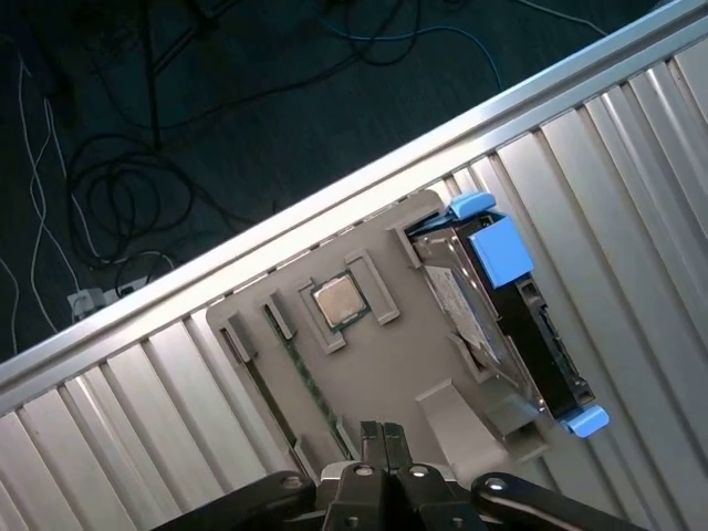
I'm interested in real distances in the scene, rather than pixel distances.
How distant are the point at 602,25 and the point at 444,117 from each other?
1.600 feet

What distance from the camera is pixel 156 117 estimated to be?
46.19 inches

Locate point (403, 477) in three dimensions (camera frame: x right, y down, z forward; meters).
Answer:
(0.012, 0.052, 0.110)

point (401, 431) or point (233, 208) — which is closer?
point (401, 431)

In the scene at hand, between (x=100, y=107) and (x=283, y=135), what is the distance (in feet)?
1.663

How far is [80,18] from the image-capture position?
1158mm

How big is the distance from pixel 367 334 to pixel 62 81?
1283 mm

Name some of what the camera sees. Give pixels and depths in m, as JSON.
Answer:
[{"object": "disk", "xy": [503, 332], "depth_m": 0.197}, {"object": "processor chip", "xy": [337, 302], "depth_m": 0.337}, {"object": "grey holder plate", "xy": [387, 370], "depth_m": 0.348}]

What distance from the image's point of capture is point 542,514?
9.8 cm

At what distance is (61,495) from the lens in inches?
14.18

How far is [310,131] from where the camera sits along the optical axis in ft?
3.852

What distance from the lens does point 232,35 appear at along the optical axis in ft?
3.801

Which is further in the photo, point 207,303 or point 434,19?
point 434,19

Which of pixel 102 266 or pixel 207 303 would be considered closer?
pixel 207 303

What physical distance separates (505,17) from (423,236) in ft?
3.809

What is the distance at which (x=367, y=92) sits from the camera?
1.170 metres

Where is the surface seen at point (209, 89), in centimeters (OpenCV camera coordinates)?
(-38.8, -49.0, 116.7)

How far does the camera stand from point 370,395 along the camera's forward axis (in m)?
0.349
